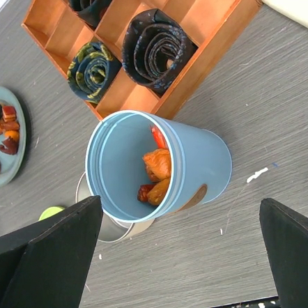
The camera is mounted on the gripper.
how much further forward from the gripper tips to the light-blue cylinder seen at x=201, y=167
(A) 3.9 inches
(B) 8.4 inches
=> (A)
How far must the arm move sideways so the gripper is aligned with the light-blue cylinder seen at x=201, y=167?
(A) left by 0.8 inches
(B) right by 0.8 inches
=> (B)
